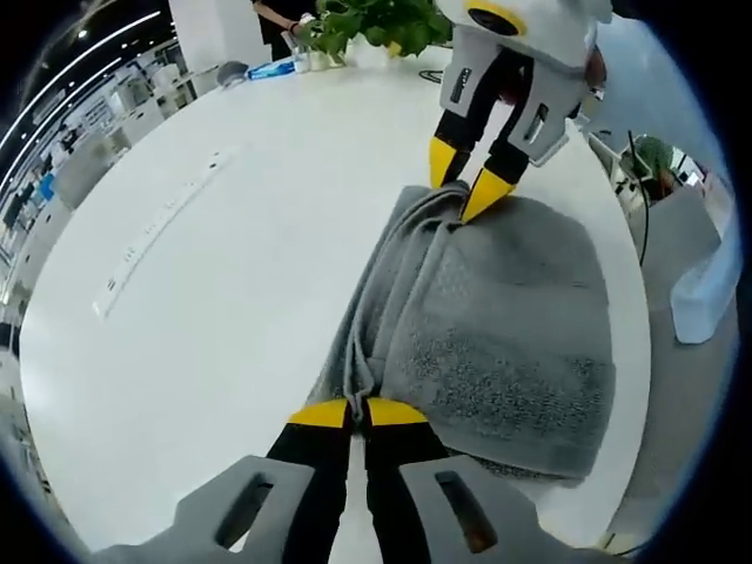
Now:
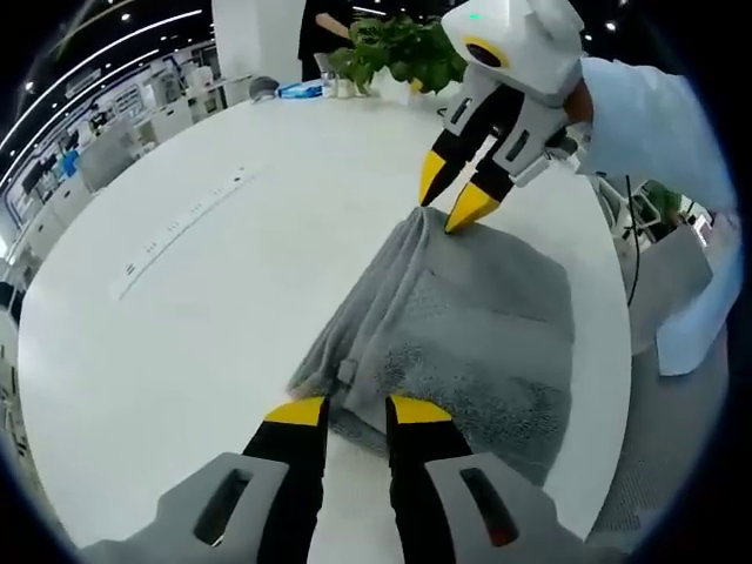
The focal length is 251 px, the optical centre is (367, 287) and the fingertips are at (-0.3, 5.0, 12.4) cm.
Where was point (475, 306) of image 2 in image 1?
[502, 280]
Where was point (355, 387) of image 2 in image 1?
[386, 381]
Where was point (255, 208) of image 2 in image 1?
[236, 194]
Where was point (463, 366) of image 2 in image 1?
[503, 348]
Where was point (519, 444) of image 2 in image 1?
[573, 429]
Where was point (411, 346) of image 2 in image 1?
[443, 332]
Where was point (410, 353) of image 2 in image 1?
[442, 340]
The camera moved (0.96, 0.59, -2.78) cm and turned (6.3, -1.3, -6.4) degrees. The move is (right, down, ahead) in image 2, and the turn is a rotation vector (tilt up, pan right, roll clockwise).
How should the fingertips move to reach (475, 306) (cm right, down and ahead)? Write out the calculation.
Same point in image 1: (502, 280)
Lens distortion: too large to triangulate
Estimated depth ≈ 15.5 cm
Right of the camera ≈ 7.2 cm
Down from the camera ≈ 1.3 cm
From the fingertips = (right, down, depth) - fingertips = (7.2, 1.3, 15.5) - (-0.3, 5.0, 12.4) = (7.5, -3.7, 3.1) cm
Is that point where the fingertips would close? no
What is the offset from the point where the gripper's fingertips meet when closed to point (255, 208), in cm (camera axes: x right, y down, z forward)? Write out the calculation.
Same point in image 1: (236, 194)
Lens distortion: too large to triangulate
Estimated depth ≈ 27.1 cm
Right of the camera ≈ -13.5 cm
Down from the camera ≈ -9.5 cm
From the fingertips = (right, down, depth) - fingertips = (-13.5, -9.5, 27.1) - (-0.3, 5.0, 12.4) = (-13.2, -14.5, 14.7) cm
Is that point where the fingertips would close? no
